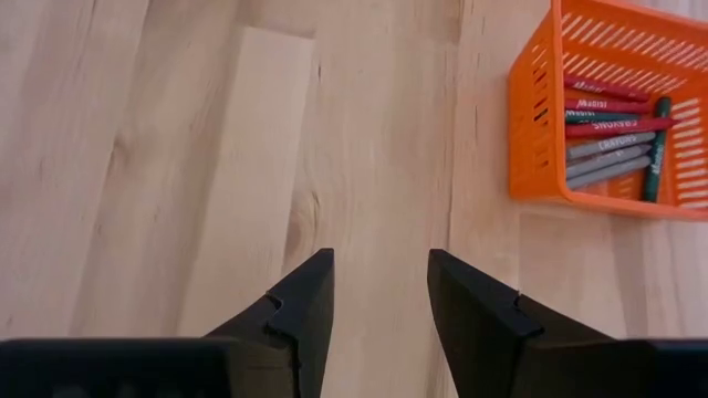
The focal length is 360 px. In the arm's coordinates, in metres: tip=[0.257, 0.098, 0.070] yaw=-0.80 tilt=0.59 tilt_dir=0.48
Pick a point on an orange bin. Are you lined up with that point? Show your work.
Orange bin: pixel (613, 42)
Going straight down, the gripper lands at: (342, 268)
Offset right in the picture ≈ 0.157 m
Offset up in the picture ≈ 0.132 m
Picture right, in the arm's axes = (cos(yaw), sin(yaw)) = (cos(-0.80), sin(-0.80)) = (0.697, -0.717)
Picture up, in the arm's axes = (-sin(yaw), cos(yaw)) = (0.717, 0.697)
Move = offset right × picture right + offset up × picture up = 0.157 × (0.697, -0.717) + 0.132 × (0.717, 0.697) = (0.204, -0.021) m
Target = tip + move = (0.257, 0.098) + (0.204, -0.021) = (0.461, 0.077) m
Length of the move = √(0.204² + (-0.021)²) = 0.205 m
Lined up (within 0.02 m)? 0.205 ≥ 0.02, so no
